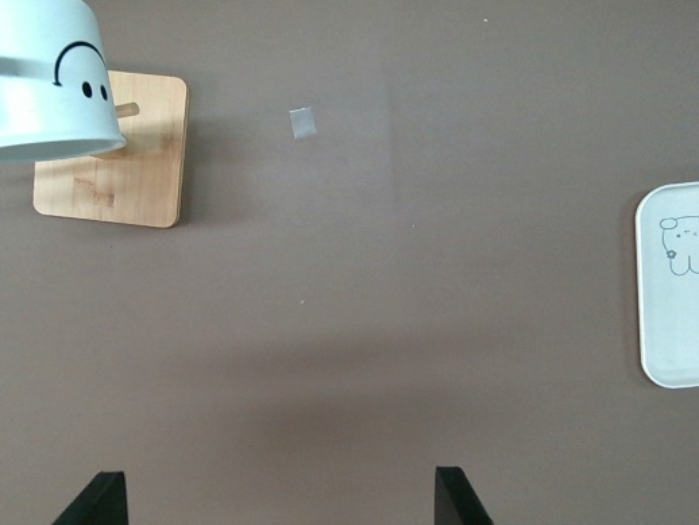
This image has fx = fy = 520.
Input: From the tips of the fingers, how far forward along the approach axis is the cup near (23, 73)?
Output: Estimated 13.6 cm.
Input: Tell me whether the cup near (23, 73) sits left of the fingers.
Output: yes
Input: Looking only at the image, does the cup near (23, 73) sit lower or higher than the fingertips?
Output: The cup near (23, 73) is higher in the image.
